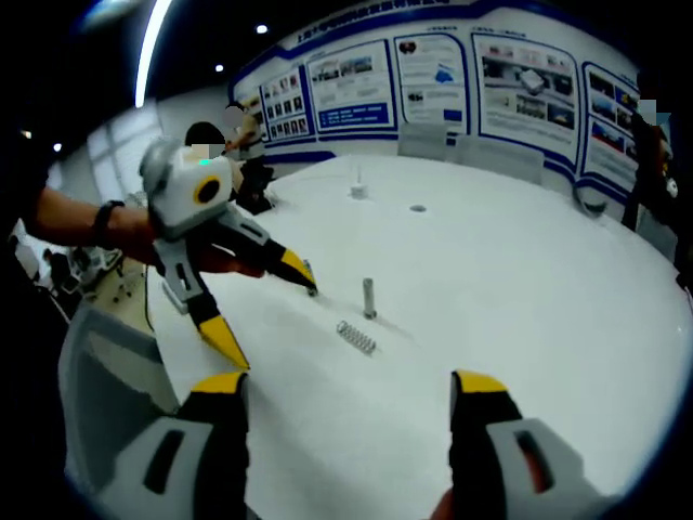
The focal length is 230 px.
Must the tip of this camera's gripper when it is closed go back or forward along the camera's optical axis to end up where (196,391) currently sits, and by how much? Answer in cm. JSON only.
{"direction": "back", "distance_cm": 5.9}

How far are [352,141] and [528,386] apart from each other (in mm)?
2771

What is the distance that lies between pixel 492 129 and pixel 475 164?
1.12m

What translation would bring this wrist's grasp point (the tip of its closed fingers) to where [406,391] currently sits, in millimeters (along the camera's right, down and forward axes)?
(53, 62, 75)

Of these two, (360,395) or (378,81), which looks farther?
(378,81)

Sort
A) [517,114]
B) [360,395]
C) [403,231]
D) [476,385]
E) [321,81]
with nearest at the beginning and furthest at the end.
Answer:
[476,385]
[360,395]
[403,231]
[517,114]
[321,81]

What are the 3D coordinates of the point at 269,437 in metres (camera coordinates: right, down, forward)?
(-0.081, 0.168, 0.170)

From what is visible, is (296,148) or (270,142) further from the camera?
(270,142)

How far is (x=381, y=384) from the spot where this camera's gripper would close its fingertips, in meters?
0.11

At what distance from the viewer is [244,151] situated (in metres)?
2.00

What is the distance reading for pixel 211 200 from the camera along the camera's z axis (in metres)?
0.16

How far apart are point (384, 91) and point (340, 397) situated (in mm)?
2499

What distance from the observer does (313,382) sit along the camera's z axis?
22.0 cm

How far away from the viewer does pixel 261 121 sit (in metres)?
3.07

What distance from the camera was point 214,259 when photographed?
20.5cm

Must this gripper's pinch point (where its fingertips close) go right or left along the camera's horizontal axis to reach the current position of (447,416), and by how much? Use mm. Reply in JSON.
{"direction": "right", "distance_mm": 90}

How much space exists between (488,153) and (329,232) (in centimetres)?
83.1

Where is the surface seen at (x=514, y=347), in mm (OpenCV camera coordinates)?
(199, 95, 211)

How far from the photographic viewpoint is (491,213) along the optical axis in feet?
1.55

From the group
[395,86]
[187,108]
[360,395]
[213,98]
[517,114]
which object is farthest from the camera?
[213,98]

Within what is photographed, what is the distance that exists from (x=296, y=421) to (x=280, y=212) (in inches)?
21.06

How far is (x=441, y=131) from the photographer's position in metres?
1.58

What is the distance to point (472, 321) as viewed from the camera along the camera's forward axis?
0.837 ft

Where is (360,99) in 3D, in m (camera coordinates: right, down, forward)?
(0.105, -1.846, 1.982)

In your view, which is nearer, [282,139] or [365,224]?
[365,224]

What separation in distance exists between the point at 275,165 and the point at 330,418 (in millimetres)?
4052

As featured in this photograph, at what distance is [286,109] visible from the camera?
2.64m
